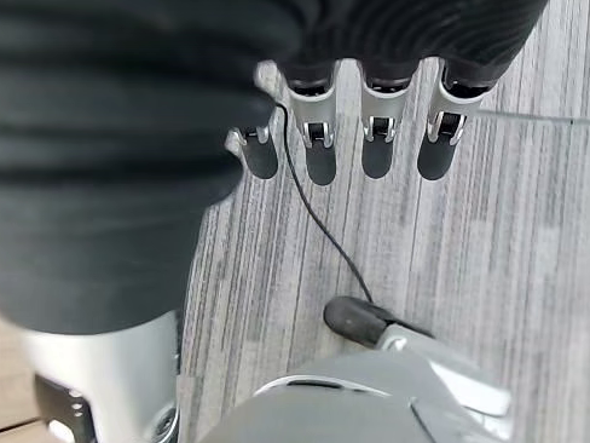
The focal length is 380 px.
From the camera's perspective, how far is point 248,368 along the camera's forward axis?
0.587 meters

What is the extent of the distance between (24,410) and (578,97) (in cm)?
91.3

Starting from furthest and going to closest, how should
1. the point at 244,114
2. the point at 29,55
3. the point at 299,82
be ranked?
the point at 299,82 → the point at 244,114 → the point at 29,55

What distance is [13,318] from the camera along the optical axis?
6.4cm

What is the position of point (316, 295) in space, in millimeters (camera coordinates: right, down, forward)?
(34, 119, 597)

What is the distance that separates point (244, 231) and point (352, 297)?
20.4 centimetres

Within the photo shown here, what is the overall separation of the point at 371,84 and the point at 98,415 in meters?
0.124

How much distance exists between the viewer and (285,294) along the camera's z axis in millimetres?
603

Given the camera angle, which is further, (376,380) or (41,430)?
(41,430)

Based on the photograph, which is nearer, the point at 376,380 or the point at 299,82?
the point at 299,82

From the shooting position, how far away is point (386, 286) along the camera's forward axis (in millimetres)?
587

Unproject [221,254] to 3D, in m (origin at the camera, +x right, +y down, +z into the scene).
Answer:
(-0.120, 0.055, 0.626)

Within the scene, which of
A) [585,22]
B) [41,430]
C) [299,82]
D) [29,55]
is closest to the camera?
[29,55]

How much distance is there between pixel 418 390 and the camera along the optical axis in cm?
19.2

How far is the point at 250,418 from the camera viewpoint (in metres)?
0.135

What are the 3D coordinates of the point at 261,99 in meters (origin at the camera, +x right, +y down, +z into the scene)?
(-0.006, -0.022, 0.072)

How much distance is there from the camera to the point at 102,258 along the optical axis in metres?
0.058

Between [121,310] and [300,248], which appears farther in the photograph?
[300,248]

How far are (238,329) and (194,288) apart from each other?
100mm

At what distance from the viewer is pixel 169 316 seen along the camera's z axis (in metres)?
0.073

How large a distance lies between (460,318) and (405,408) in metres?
0.462

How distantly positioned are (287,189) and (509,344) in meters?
0.419

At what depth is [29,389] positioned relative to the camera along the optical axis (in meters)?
0.491
